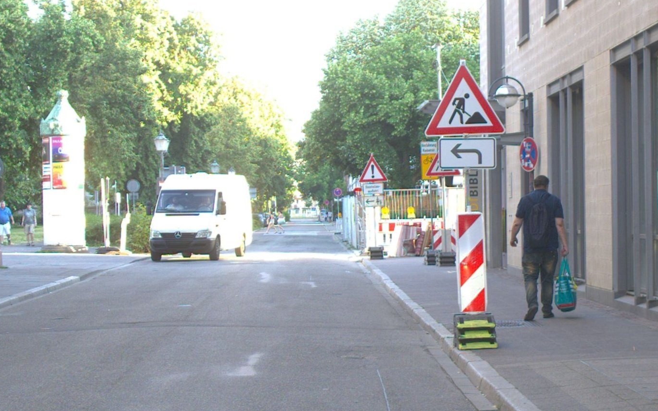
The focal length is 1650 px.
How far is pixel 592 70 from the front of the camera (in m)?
24.9

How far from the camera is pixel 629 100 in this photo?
21.8 m

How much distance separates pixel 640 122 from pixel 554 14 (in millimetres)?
7075

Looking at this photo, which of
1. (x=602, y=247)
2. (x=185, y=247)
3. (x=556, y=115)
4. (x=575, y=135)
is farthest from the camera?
(x=185, y=247)

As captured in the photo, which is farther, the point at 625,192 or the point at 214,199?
the point at 214,199

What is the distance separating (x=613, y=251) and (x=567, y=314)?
2.22 m

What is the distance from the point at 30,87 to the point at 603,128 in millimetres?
53328

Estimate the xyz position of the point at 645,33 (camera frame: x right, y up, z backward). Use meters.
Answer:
(3.91, 2.11, -20.42)

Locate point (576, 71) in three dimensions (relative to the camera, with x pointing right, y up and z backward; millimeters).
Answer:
(3923, 2113, -26233)

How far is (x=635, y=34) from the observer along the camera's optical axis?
2115 centimetres

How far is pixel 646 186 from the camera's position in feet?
71.0

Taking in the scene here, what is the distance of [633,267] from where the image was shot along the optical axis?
21.8m

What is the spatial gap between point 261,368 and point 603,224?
9480 mm

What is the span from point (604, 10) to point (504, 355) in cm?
847

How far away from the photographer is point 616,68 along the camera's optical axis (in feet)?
74.2

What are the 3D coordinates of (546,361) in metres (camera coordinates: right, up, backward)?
(2.02, -1.45, -15.36)

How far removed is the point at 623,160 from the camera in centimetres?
2199

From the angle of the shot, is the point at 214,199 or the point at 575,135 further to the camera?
the point at 214,199

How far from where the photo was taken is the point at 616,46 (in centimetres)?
2265

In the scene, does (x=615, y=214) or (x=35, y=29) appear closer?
(x=615, y=214)

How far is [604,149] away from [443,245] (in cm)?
2436

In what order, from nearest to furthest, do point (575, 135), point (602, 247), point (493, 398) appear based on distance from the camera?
point (493, 398)
point (602, 247)
point (575, 135)

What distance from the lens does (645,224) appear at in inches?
855
